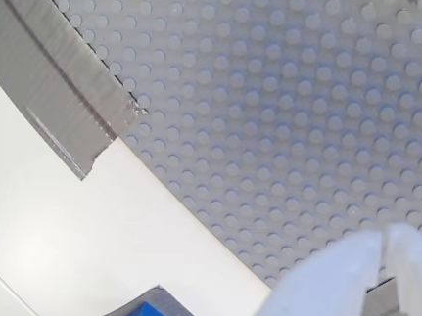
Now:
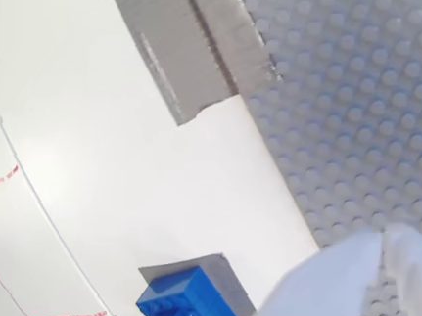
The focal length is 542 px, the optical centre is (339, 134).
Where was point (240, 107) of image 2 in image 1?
[124, 147]
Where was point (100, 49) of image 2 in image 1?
[2, 132]
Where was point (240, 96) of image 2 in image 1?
[119, 138]
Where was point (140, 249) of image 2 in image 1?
[94, 300]
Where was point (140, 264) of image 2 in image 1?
[100, 314]
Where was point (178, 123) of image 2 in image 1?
[81, 178]
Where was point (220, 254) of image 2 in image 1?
[158, 286]
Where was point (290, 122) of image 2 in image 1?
[167, 148]
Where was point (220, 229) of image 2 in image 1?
[148, 262]
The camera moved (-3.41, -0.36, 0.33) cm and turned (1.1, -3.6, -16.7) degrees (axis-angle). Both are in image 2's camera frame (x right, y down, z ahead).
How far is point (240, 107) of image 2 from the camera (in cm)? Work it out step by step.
Match in image 1: (124, 147)
Lens distortion: too large to triangulate
Estimated depth ≈ 19.5 cm
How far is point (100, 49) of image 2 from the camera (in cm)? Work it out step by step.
Match in image 1: (2, 132)
Lens distortion: too large to triangulate
Estimated depth ≈ 19.8 cm
